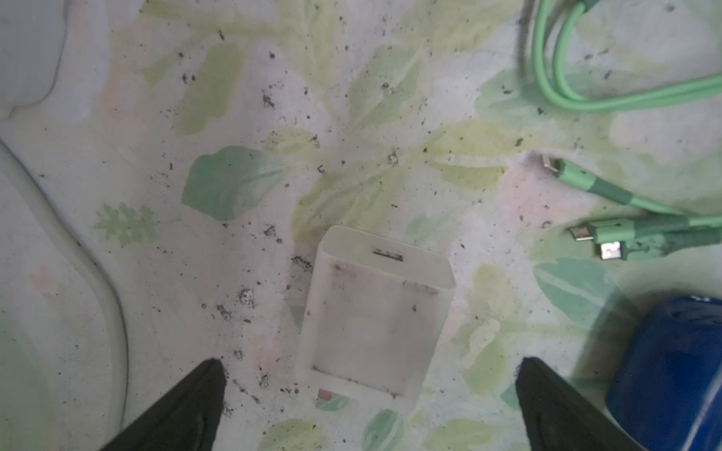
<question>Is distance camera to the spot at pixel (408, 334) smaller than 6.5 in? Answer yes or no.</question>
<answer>Yes</answer>
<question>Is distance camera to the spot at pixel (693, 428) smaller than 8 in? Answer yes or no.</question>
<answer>Yes</answer>
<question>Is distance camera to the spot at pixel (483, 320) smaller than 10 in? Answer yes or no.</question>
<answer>Yes</answer>
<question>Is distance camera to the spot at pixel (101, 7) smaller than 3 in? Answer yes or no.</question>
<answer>No</answer>
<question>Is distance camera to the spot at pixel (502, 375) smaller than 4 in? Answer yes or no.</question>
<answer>No</answer>
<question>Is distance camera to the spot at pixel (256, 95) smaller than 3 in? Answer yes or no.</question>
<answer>No</answer>
